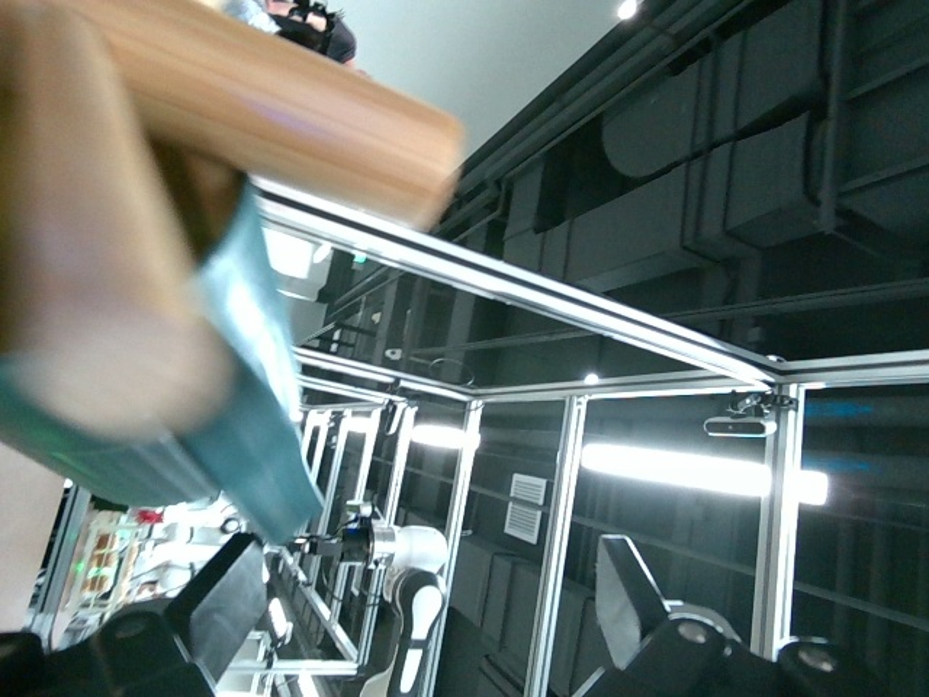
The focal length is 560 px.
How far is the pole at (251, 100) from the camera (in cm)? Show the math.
Actual size ≈ 2.3 cm
Opposite edges: (225, 158), (280, 39)
Size in pixels = √((280 - 225)² + (158 - 39)²) = 131 px
Depth = focal length × actual size / size in pixels = 560 × 2.3 / 131 = 9.8 cm
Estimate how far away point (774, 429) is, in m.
0.921
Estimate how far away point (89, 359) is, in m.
0.089
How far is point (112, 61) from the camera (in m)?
0.086
